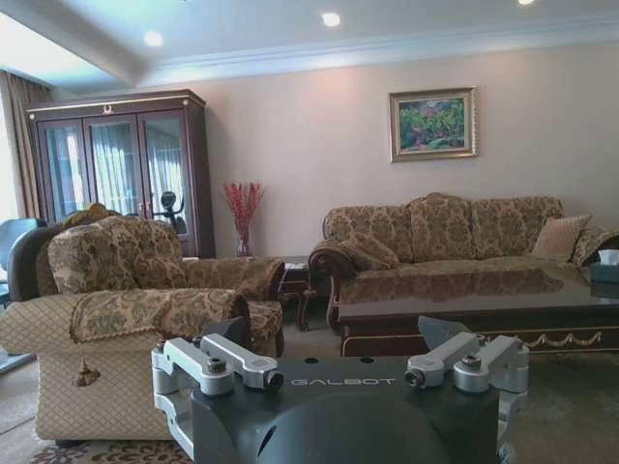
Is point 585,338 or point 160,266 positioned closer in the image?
point 585,338

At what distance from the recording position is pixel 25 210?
3470 millimetres

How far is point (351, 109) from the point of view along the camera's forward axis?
11.875 ft

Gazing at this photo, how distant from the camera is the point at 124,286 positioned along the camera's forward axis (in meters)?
1.709

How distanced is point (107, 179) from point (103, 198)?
187 millimetres

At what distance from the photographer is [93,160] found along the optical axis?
3.466m

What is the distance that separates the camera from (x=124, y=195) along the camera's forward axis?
3510 mm

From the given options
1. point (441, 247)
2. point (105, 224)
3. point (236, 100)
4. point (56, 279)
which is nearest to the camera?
point (56, 279)

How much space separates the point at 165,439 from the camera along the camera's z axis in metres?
1.566

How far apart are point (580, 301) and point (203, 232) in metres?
2.922

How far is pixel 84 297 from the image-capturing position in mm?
1488

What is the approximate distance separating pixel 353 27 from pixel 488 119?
1492mm

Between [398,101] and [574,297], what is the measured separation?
248.3 centimetres

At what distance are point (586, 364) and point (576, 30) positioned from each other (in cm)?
300.5

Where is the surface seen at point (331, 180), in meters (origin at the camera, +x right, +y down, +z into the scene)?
(0.195, -0.556, 3.686)

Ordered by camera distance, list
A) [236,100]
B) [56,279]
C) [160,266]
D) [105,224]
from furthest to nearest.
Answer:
[236,100], [160,266], [105,224], [56,279]

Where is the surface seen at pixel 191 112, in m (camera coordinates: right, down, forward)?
(-1.071, -1.120, 3.392)

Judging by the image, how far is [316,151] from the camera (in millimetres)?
3678

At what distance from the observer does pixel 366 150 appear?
3.636 m

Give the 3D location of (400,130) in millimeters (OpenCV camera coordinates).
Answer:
(847, -1018, 3588)

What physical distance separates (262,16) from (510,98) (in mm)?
2318

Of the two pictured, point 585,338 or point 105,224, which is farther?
point 105,224

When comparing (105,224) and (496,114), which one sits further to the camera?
(496,114)
